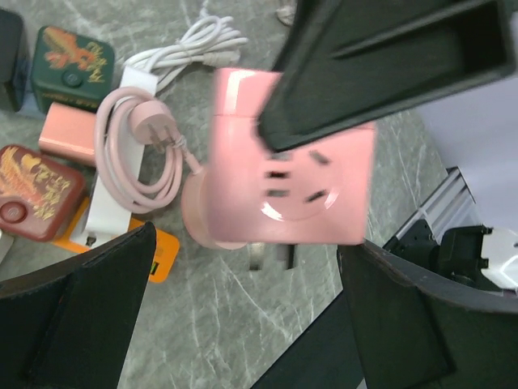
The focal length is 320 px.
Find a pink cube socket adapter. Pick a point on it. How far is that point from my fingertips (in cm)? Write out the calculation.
Where the fingertips would meet: pixel (245, 234), depth ≈ 14.9 cm
Pink cube socket adapter: pixel (303, 194), depth ≈ 11.1 cm
Forward = object depth - fingertip depth = 11.1 - 14.9 = -3.8 cm
Right of the fingertips ≈ 2.2 cm
Down from the fingertips ≈ -1.8 cm
Total distance = √(forward² + right² + down²) = √((-3.8)² + 2.2² + (-1.8)²) = 4.7 cm
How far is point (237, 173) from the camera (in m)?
0.11
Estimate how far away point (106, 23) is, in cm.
35.7
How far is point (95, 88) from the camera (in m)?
0.26
